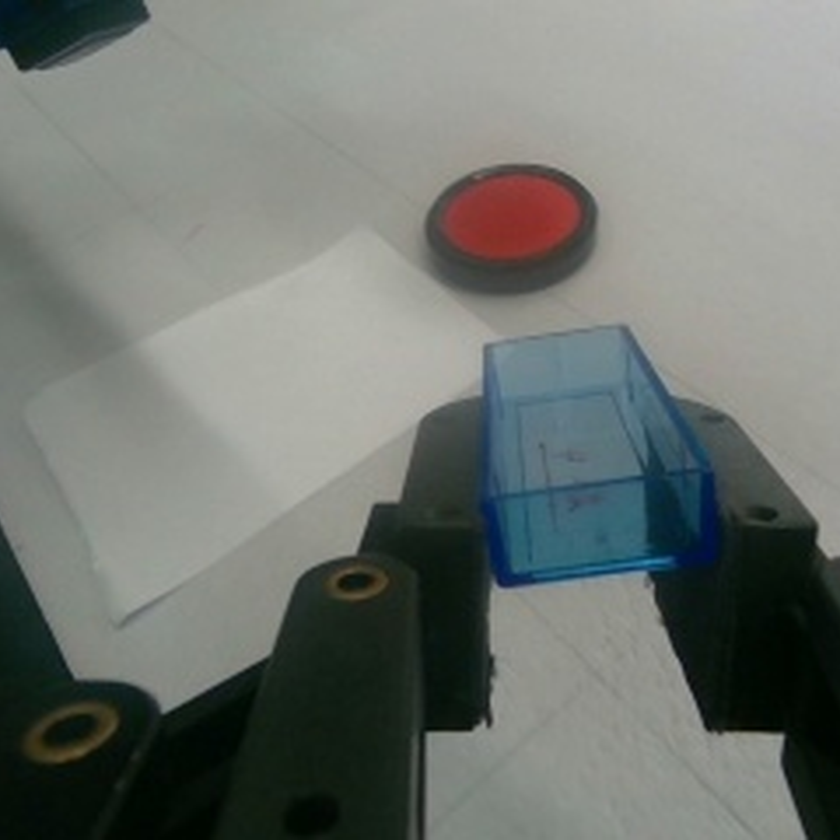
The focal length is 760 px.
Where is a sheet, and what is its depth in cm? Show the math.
Position in the image: (236, 397)
Endpoints: (74, 507), (465, 312)
Apparent size = sqrt((465 - 74)^2 + (507 - 312)^2) = 437 px
Actual size: about 15.0 cm
Distance from the camera = focal length * actual size / apparent size = 760 * 15.0 / 437 = 26.1 cm
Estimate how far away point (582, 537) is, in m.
0.079
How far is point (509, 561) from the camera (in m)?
0.078
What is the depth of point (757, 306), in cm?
27.7
